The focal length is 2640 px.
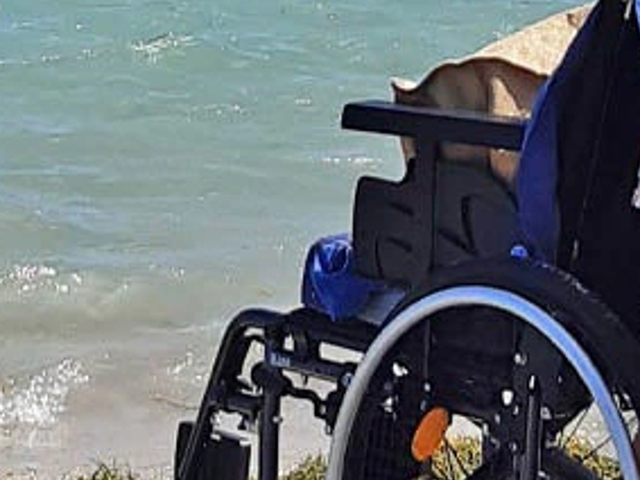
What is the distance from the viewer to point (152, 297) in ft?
33.7

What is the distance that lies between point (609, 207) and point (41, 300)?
6246 millimetres

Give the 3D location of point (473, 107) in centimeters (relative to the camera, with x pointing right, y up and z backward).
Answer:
(27, 23, -460)

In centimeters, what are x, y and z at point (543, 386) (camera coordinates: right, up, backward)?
(35, -23, -411)

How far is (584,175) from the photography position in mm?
4095

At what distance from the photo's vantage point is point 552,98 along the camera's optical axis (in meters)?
4.09

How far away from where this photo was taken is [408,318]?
14.0 feet

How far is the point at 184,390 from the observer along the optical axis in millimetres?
8793

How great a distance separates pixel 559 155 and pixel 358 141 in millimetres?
9900

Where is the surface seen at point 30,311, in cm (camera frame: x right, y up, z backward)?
(-107, -27, -1002)

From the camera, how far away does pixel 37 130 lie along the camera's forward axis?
47.5 feet

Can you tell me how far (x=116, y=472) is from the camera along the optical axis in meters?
7.01

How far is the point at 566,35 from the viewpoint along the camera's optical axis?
465 centimetres

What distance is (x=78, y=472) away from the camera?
7680 millimetres
